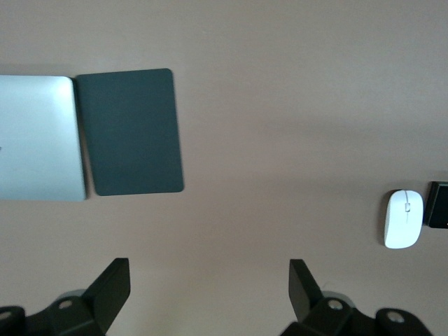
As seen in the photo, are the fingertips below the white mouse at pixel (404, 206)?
Yes.
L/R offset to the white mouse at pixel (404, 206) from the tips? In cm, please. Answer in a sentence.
Laterally, the white mouse at pixel (404, 206) lies away from the gripper tips by 32 cm to the right.
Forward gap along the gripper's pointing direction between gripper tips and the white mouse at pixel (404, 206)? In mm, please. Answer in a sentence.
The along-axis distance from the fingertips to the white mouse at pixel (404, 206) works out to 300 mm.
